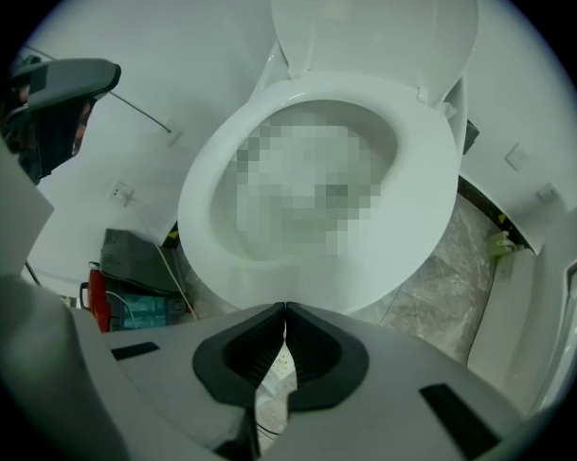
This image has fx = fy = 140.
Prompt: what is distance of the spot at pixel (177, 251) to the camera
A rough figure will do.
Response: ~0.67 m

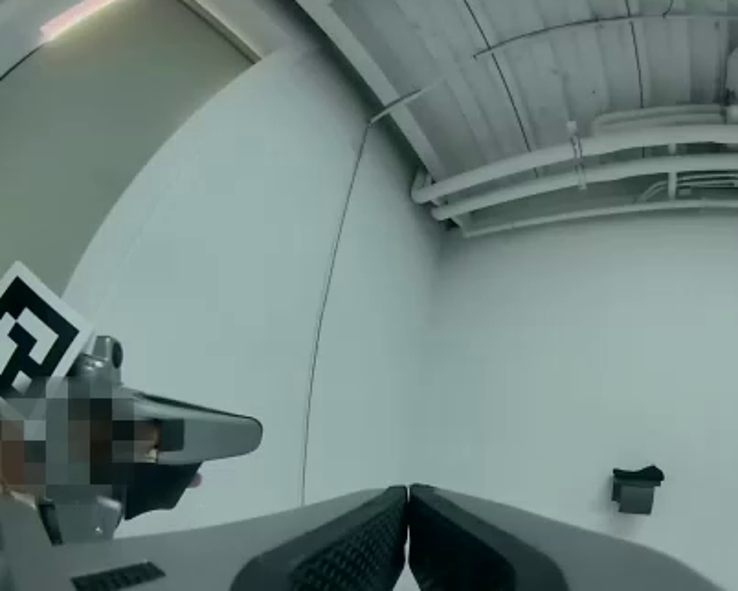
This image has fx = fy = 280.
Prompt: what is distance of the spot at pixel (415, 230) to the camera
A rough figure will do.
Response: ~1.79 m

